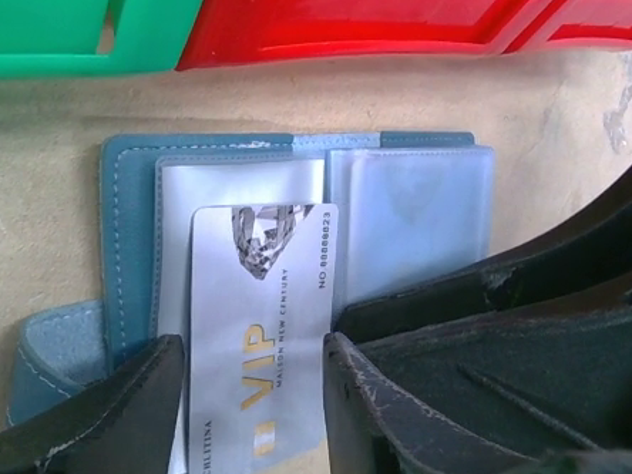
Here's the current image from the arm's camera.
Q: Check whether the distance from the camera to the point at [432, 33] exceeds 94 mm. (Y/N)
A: Y
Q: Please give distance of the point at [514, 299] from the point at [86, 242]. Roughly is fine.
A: ~129 mm
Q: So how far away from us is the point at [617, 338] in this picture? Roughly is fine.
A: ~139 mm
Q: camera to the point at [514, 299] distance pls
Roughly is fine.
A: ~179 mm
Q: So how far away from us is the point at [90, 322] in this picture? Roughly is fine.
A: ~136 mm
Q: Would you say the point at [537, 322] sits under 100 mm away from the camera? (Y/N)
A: N
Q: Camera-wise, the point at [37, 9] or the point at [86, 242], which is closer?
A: the point at [37, 9]
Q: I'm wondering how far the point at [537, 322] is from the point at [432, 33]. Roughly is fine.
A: ~84 mm
